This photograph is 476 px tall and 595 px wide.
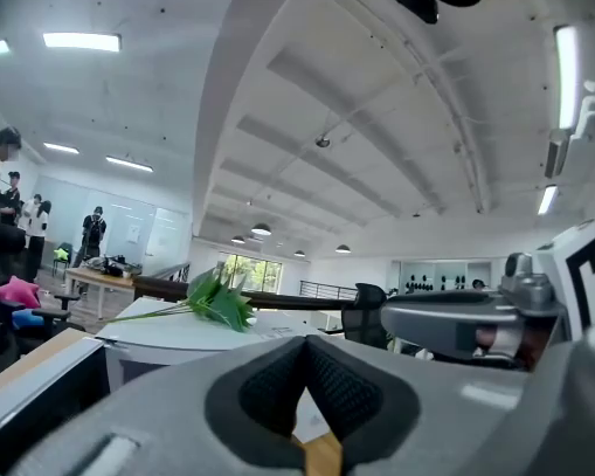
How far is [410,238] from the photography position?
4795mm

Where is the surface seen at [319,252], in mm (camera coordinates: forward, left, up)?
(6127, -777, -488)

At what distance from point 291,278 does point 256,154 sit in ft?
12.74

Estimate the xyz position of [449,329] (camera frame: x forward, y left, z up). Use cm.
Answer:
(8.0, -9.4, -5.5)

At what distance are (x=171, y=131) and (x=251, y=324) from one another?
425.9 centimetres

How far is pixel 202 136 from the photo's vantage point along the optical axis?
4.202ft

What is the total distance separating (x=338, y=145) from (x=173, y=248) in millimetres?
4476

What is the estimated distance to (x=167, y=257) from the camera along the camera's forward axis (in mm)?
3921

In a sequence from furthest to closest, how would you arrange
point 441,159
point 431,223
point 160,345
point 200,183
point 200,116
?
point 431,223 → point 441,159 → point 200,183 → point 200,116 → point 160,345

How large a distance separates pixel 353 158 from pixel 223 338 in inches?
143.10

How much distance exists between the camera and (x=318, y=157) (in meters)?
3.39

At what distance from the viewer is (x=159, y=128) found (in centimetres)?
275.7

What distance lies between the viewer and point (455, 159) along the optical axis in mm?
2373

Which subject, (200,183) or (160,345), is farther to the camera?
(200,183)

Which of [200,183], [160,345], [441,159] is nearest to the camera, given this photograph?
[160,345]

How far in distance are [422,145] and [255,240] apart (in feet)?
17.22

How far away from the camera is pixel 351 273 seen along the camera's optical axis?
5.61m

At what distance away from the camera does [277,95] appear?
2.18 meters

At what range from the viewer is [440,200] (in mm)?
3717

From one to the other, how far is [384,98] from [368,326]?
2.68 meters

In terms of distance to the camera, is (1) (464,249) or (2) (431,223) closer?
(1) (464,249)

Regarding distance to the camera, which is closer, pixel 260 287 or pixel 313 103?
pixel 313 103

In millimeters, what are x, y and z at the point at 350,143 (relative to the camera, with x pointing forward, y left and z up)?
(2846, -906, 1676)
